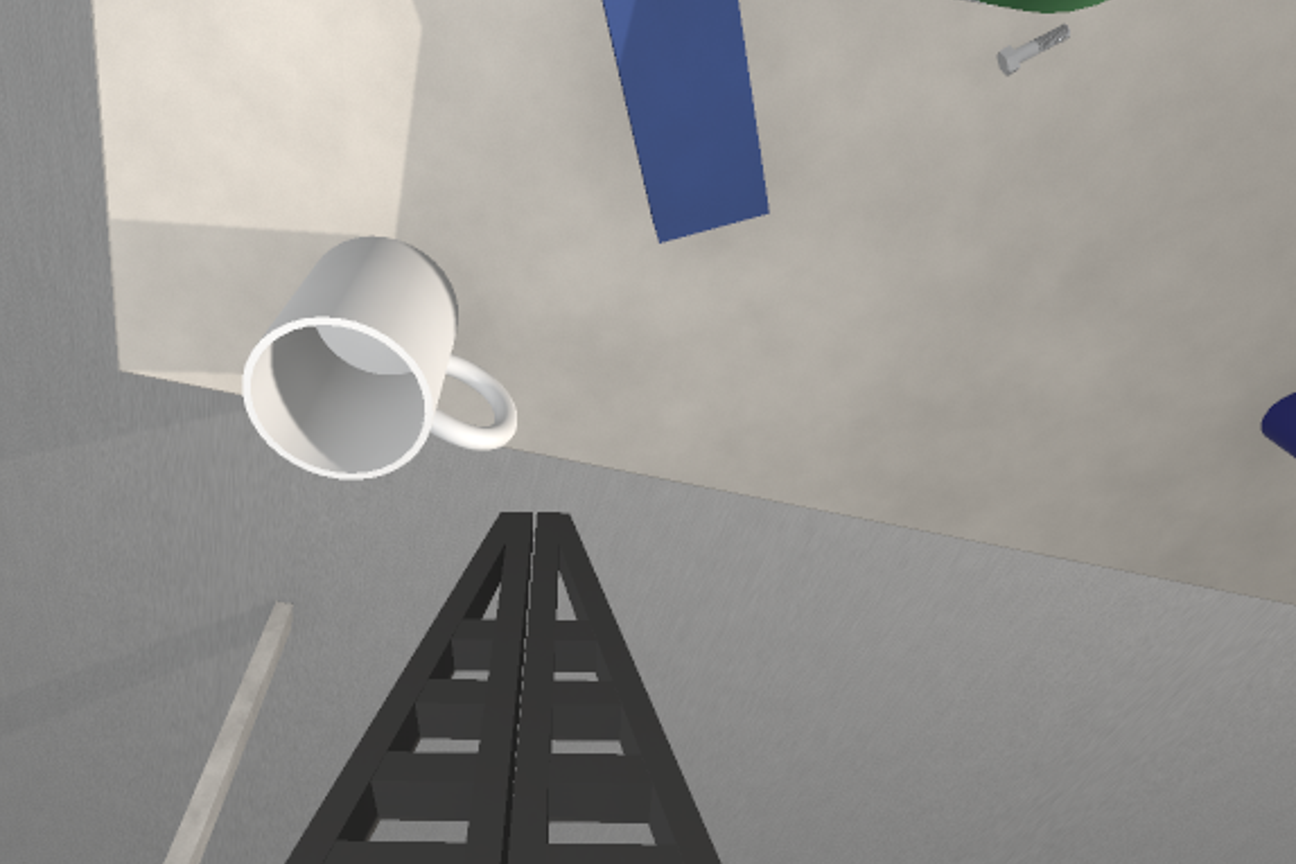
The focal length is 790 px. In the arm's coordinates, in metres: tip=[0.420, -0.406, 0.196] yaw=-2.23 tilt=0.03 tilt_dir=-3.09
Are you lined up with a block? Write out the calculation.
Block: pixel (687, 84)
Spot straight below the gripper: (554, 146)
Gap right in the picture ~ 0.049 m
Gap up in the picture ~ 0.029 m
Picture right, in the arm's axes = (cos(yaw), sin(yaw)) = (cos(-2.23), sin(-2.23)) = (-0.612, -0.790)
Picture up, in the arm's axes = (-sin(yaw), cos(yaw)) = (0.790, -0.612)
Move = gap right * picture right + gap up * picture up = 0.049 * (-0.612, -0.790) + 0.029 * (0.790, -0.612) = (-0.007, -0.056) m
Goal = tip + move = (0.420, -0.406) + (-0.007, -0.056) = (0.413, -0.462) m
Distance to move = sqrt((-0.007)**2 + (-0.056)**2) = 0.056 m
Lined up (within 0.02 m)? 0.056 >= 0.02, so no
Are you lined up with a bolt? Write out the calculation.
Bolt: pixel (1032, 48)
Spot straight below the gripper: (554, 146)
Gap right in the picture ~ 0.184 m
Gap up in the picture ~ 0.037 m
Picture right, in the arm's axes = (cos(yaw), sin(yaw)) = (cos(-2.23), sin(-2.23)) = (-0.612, -0.790)
Picture up, in the arm's axes = (-sin(yaw), cos(yaw)) = (0.790, -0.612)
Move = gap right * picture right + gap up * picture up = 0.184 * (-0.612, -0.790) + 0.037 * (0.790, -0.612) = (-0.083, -0.168) m
Goal = tip + move = (0.420, -0.406) + (-0.083, -0.168) = (0.337, -0.574) m
Distance to move = sqrt((-0.083)**2 + (-0.168)**2) = 0.187 m
Lined up (within 0.02 m)? 0.187 >= 0.02, so no
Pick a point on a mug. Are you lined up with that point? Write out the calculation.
Mug: pixel (353, 377)
Spot straight below the gripper: (554, 146)
Gap right in the picture ~ -0.095 m
Gap up in the picture ~ -0.101 m
Picture right, in the arm's axes = (cos(yaw), sin(yaw)) = (cos(-2.23), sin(-2.23)) = (-0.612, -0.790)
Picture up, in the arm's axes = (-sin(yaw), cos(yaw)) = (0.790, -0.612)
Move = gap right * picture right + gap up * picture up = -0.095 * (-0.612, -0.790) + (-0.101) * (0.790, -0.612) = (-0.022, 0.137) m
Goal = tip + move = (0.420, -0.406) + (-0.022, 0.137) = (0.398, -0.269) m
Distance to move = sqrt((-0.022)**2 + 0.137**2) = 0.139 m
Lined up (within 0.02 m)? 0.139 >= 0.02, so no
